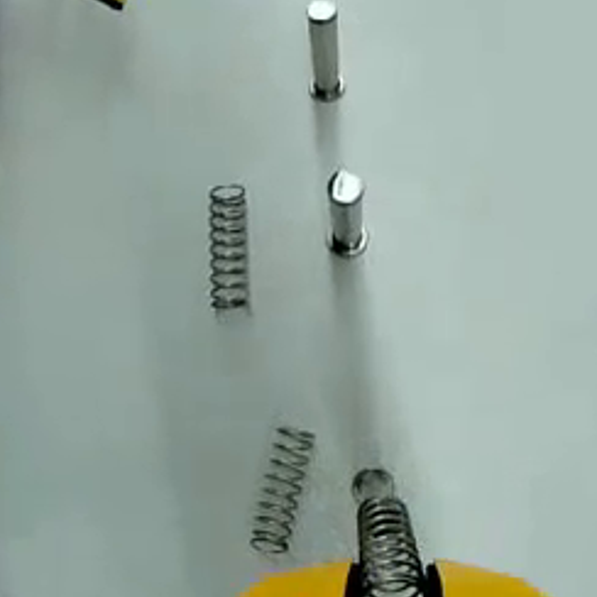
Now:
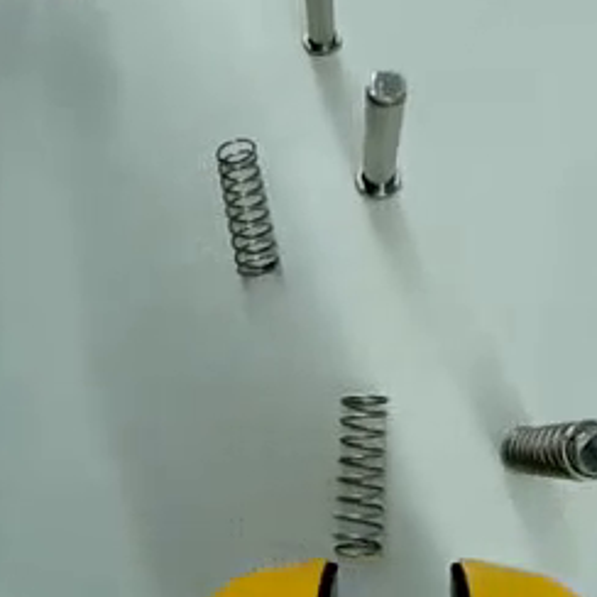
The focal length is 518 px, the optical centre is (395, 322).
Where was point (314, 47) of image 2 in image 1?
[318, 93]
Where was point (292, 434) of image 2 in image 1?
[235, 445]
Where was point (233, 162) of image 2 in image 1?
[224, 201]
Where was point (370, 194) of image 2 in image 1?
[338, 252]
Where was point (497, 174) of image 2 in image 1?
[464, 248]
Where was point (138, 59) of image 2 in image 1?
[163, 68]
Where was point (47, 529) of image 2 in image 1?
[32, 477]
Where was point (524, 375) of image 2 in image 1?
[439, 438]
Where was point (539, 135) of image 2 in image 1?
[516, 214]
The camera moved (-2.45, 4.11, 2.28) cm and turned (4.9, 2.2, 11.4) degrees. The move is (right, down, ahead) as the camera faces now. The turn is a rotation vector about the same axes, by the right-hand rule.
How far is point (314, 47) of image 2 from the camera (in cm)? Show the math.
In image 1: (318, 93)
Lens distortion: too large to triangulate
Depth ≈ 20.2 cm
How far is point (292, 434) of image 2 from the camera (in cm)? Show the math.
In image 1: (235, 445)
Lens distortion: too large to triangulate
Depth ≈ 16.5 cm
